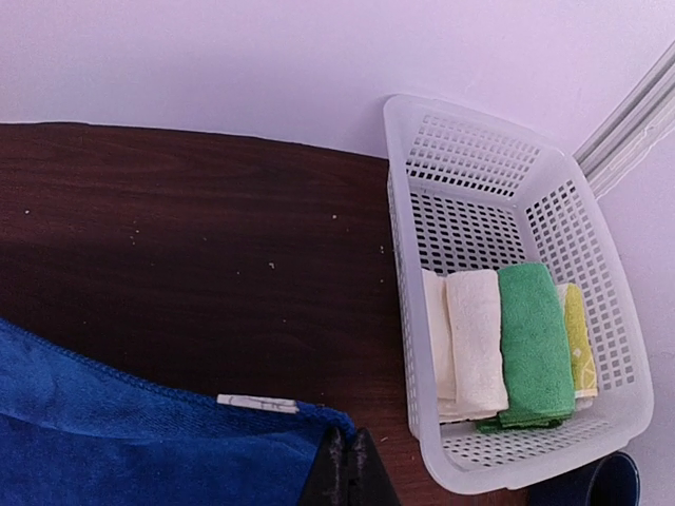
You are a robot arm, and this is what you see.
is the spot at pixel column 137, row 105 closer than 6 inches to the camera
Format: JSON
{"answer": false}

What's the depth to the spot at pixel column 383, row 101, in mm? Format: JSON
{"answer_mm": 358}

